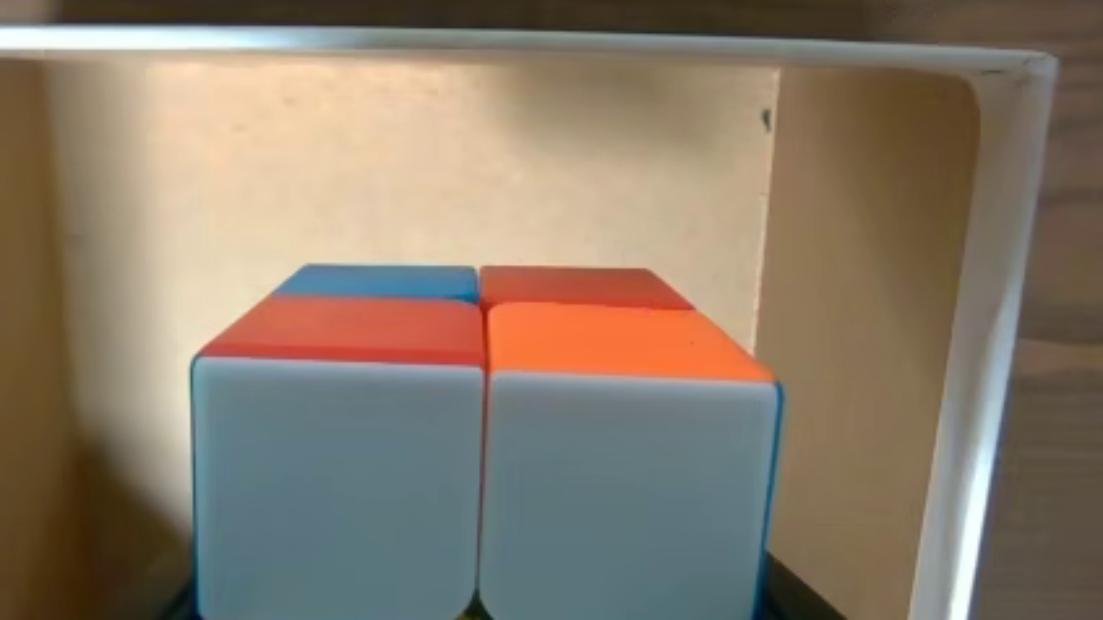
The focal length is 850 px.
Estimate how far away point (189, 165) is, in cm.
21.4
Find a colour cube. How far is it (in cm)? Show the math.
Position in the image: (488, 433)
Opposite edges: (196, 510), (767, 510)
Span in pixels = 767 − 196 = 571 px
Actual span ≈ 5.0 cm
Depth = focal length × actual span / span in pixels = 850 × 5.0 / 571 = 7.4 cm
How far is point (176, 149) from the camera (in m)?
0.213
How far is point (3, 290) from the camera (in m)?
0.193
